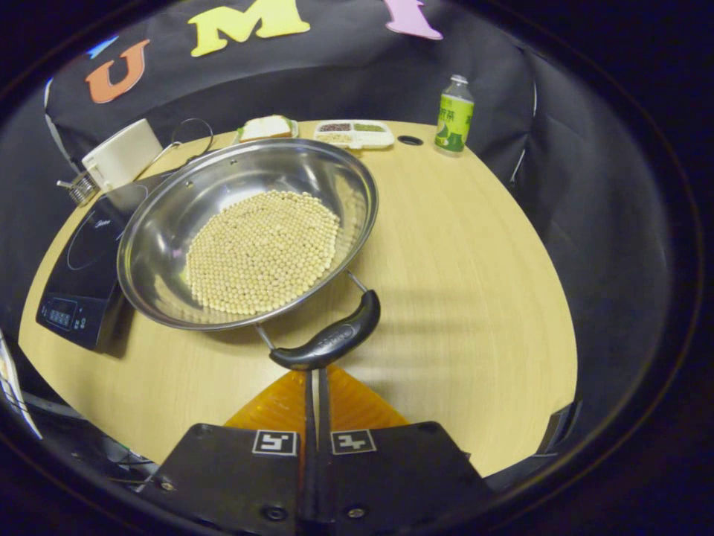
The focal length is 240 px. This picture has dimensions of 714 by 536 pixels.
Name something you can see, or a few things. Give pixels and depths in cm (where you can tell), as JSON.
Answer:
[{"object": "snack tray", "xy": [354, 132], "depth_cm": 42.7}, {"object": "bottle", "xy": [454, 115], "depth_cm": 32.3}, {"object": "toaster", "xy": [122, 154]}, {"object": "cooktop", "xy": [79, 275]}, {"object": "pot", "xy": [168, 246], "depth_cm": 23.0}, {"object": "table", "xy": [465, 260], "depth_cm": 25.7}]

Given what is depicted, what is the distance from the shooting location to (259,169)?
0.954 ft

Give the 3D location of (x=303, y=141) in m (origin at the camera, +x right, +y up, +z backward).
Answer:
(-0.061, 0.190, -0.269)

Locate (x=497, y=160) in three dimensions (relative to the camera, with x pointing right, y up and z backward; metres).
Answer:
(0.562, 0.455, -0.708)

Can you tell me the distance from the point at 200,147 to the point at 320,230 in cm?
52.8

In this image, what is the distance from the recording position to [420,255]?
0.852 feet

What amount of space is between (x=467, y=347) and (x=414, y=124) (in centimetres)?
61.1

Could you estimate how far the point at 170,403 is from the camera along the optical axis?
143 millimetres

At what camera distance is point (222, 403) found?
0.509 ft

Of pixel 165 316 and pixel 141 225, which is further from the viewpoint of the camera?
pixel 141 225

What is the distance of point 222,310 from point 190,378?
0.088 meters

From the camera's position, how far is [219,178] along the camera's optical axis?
0.912 ft

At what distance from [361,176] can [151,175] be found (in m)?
0.568

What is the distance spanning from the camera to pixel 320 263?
23.5 cm

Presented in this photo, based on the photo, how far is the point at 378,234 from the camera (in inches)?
10.97

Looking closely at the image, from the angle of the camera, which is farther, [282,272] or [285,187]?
[285,187]

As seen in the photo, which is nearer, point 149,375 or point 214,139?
point 149,375

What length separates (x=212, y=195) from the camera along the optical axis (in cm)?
27.8
